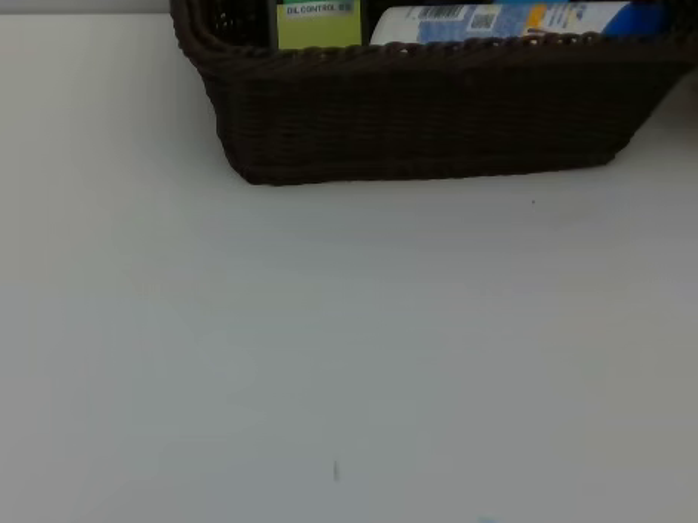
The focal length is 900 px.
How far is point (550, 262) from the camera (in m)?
0.543
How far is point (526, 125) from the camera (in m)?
0.542
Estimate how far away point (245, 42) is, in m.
0.632
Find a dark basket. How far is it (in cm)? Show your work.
Location: (420, 123)
Edge pixels: (205, 91), (670, 91)
Apparent size = 670 - 205 = 465 px
Real size: about 27.0 cm
Distance = focal length * real size / apparent size = 900 * 27.0 / 465 = 52.3 cm
